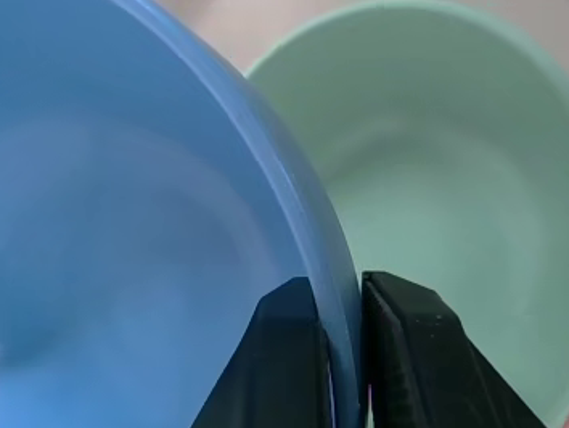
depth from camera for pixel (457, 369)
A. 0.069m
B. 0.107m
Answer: A.
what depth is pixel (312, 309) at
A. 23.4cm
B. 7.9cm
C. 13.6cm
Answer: B.
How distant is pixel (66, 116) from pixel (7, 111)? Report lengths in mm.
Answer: 13mm.
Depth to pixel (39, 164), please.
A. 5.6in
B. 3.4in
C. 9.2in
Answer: A.
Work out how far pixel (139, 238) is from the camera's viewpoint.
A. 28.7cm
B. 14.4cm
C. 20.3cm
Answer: B.
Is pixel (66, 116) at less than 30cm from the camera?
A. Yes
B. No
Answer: A.
